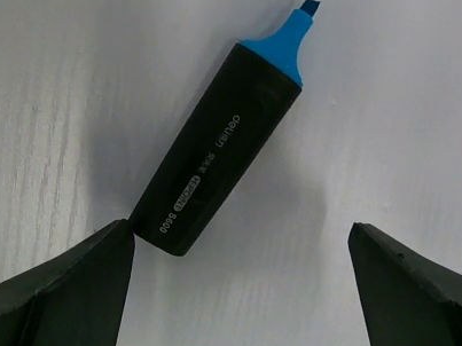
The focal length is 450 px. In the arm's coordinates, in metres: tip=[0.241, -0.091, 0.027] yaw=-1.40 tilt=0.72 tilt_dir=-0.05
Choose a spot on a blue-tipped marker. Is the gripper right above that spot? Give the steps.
Blue-tipped marker: pixel (218, 157)
Where the gripper would land: (236, 220)
Gap right in the picture ≈ -0.009 m
Gap up in the picture ≈ 0.027 m
Picture right, in the arm's axes = (cos(yaw), sin(yaw)) = (cos(-1.40), sin(-1.40)) = (0.170, -0.985)
Picture up, in the arm's axes = (-sin(yaw), cos(yaw)) = (0.985, 0.170)
Move = gap right × picture right + gap up × picture up = -0.009 × (0.170, -0.985) + 0.027 × (0.985, 0.170) = (0.025, 0.013) m
New position = tip + move = (0.241, -0.091) + (0.025, 0.013) = (0.266, -0.078) m
Distance to move = √(0.025² + 0.013²) = 0.028 m
Lined up (within 0.02 m)? 0.028 ≥ 0.02, so no
